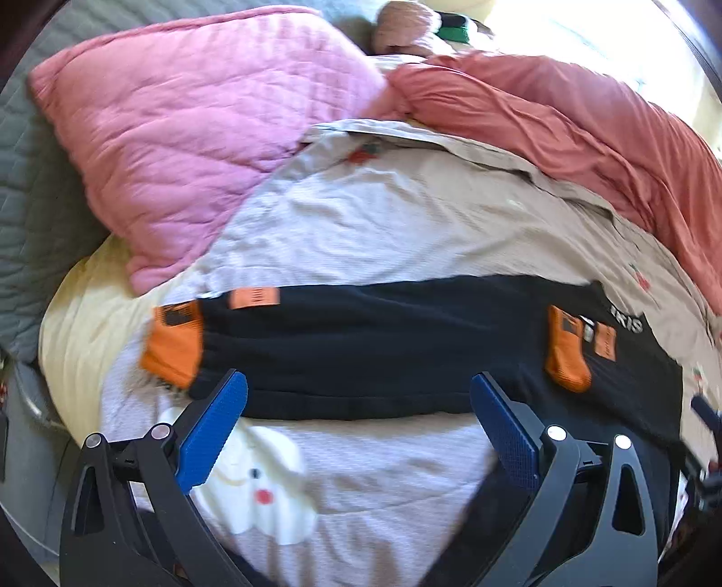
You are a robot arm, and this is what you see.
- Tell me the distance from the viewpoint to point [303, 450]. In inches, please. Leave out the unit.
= 7
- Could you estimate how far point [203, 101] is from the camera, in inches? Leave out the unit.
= 10
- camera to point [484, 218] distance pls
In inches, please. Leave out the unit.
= 14
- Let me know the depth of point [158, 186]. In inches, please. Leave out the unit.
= 9
